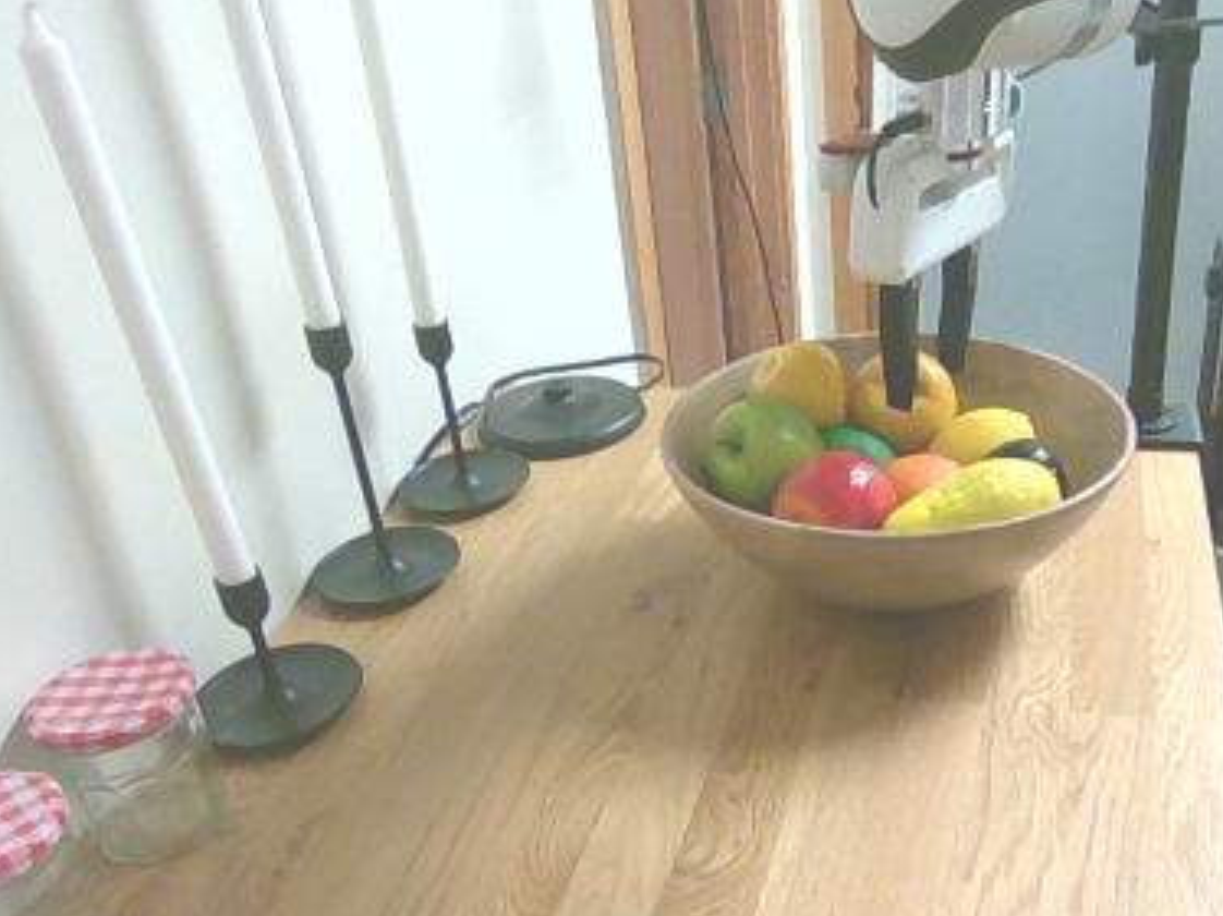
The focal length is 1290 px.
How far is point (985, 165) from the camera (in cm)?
89.3
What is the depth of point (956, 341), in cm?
94.2
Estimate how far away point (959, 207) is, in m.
0.86
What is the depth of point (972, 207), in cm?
88.0
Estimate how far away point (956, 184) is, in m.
0.85
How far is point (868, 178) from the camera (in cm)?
77.0
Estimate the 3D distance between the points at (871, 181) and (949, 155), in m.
0.08
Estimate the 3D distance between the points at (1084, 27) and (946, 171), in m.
0.14
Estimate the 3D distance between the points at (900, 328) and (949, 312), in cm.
9.8
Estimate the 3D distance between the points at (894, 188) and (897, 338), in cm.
11.5
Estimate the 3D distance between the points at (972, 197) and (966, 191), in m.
0.01
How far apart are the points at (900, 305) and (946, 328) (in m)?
0.11
